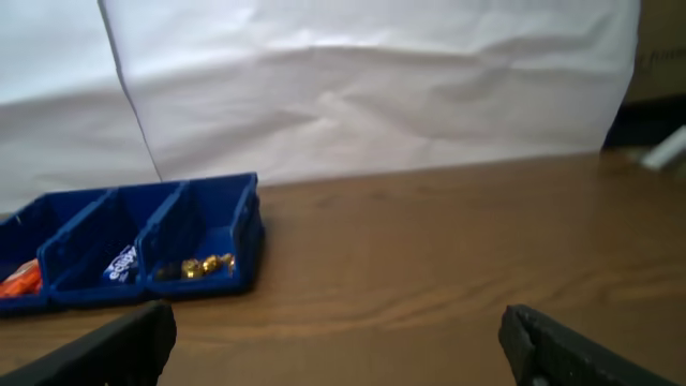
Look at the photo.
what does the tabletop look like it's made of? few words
Wood or wood-look laminate

How much more distant than the surface at x=23, y=258 is the surface at x=103, y=113?
11.8 cm farther.

From where the camera stands, is the spot at pixel x=202, y=266 or the surface at x=223, y=106 closer?
The spot at pixel x=202, y=266 is nearer.

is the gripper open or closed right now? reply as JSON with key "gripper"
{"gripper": "open"}

Work out whether the tray at pixel x=203, y=220 or the surface at x=579, y=316 is the more distant one.
The tray at pixel x=203, y=220 is the farther one.

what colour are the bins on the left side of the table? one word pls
Blue

